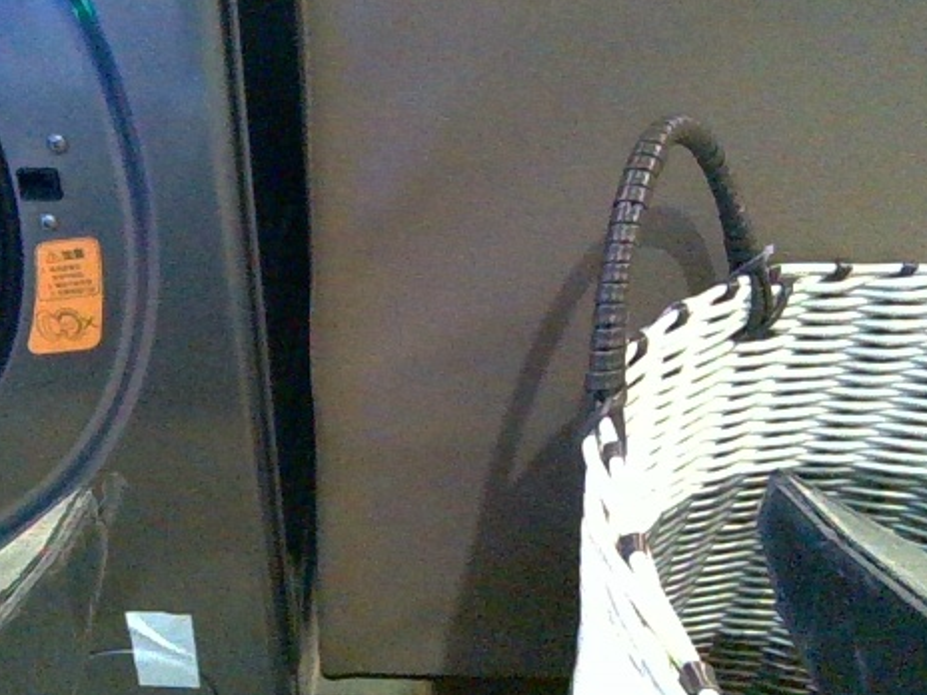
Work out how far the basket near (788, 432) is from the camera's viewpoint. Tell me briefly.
The basket near (788, 432) sits about 40.7 cm away.
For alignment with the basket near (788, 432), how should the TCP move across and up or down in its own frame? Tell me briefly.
Shift 21.8 cm right and 18.5 cm down.
